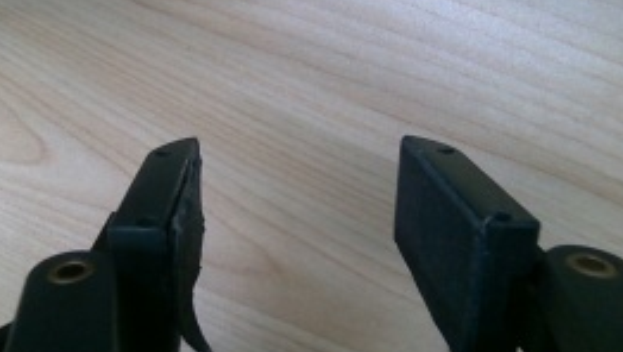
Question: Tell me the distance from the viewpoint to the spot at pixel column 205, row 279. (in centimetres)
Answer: 15 centimetres.

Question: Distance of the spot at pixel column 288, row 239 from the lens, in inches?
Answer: 6 inches.

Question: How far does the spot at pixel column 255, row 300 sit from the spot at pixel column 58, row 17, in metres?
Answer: 0.11 metres.

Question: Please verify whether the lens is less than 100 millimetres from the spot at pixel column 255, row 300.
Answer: No.

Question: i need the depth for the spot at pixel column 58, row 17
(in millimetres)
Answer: 153 millimetres.

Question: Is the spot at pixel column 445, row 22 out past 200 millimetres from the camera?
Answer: No.

